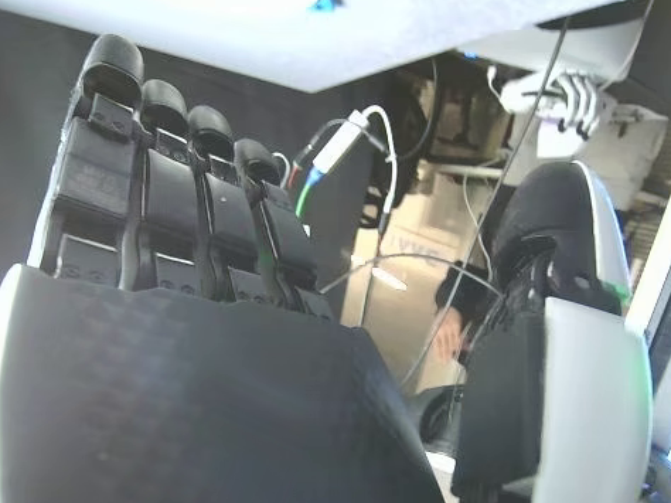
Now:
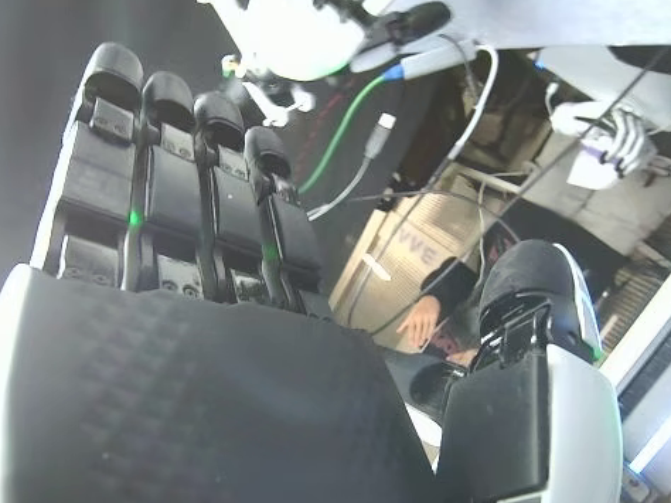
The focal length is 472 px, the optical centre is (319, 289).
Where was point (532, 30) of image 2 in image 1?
[430, 38]
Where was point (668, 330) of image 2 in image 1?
[667, 299]
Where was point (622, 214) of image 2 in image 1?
[607, 172]
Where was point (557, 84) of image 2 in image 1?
[494, 67]
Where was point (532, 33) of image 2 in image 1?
[431, 40]
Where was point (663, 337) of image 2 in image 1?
[663, 308]
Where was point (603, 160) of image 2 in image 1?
[563, 128]
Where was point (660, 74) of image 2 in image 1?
[586, 30]
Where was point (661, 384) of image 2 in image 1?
out of view
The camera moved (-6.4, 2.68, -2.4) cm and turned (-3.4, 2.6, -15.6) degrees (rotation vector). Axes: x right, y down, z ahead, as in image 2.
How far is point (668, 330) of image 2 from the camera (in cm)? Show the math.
Match in image 1: (667, 299)
Lens distortion: too large to triangulate
Depth by eye ≈ 48.2 cm
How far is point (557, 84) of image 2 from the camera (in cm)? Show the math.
Match in image 1: (494, 67)
Lens distortion: small
With the camera's turn undone = (494, 67) rotated by (3.4, -2.6, 15.6) degrees = (532, 90)
Parallax in x = 532 − 557 = -25 px
Pixels from centre = 532 − 319 = 213 px
Depth = (focal length × move right − pixels from centre × move ahead) ÷ parallax = (472 × (-6.4) − 213 × (-2.4)) ÷ (-25) = (-3020.8 − (-511.2)) ÷ (-25) = -2509.6 ÷ (-25) = 100.4 cm
